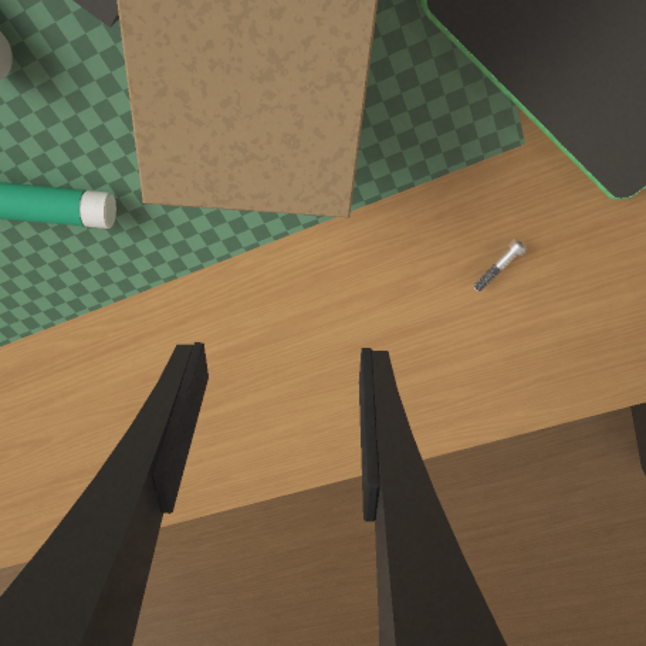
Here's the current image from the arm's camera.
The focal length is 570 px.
Taken left-right from the claw, the bolt is located 0.104 metres to the right.
When the box at (247, 81) and the phone are compared by distance to the fingertips, the closer is the box.
Moving straight along its axis, the tool tip reaches the level of the bolt after 0.177 metres.
